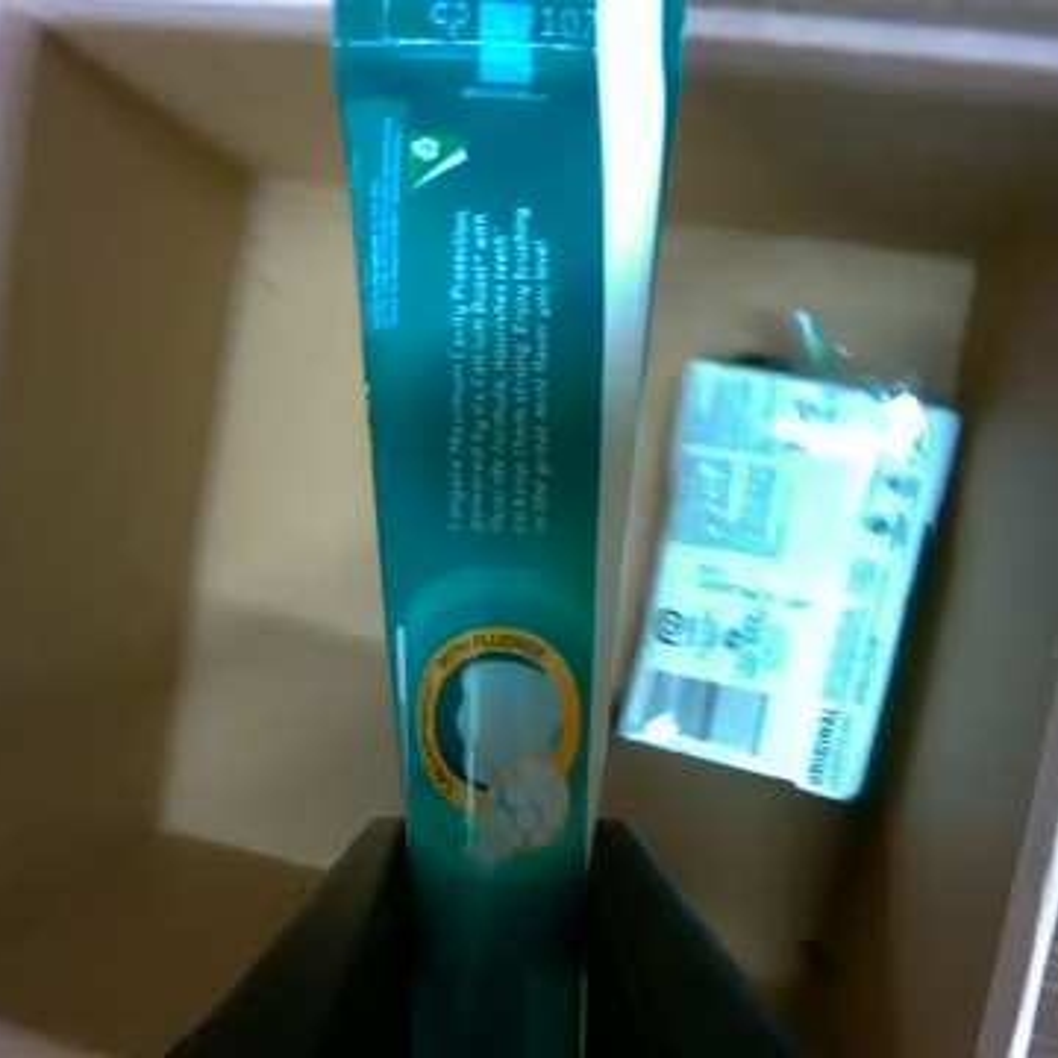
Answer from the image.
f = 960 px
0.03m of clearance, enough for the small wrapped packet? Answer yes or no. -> no
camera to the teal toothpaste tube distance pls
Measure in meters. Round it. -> about 0.07m
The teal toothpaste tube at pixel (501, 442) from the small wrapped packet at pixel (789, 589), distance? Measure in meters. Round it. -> about 0.14m
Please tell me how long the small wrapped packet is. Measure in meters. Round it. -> about 0.08m
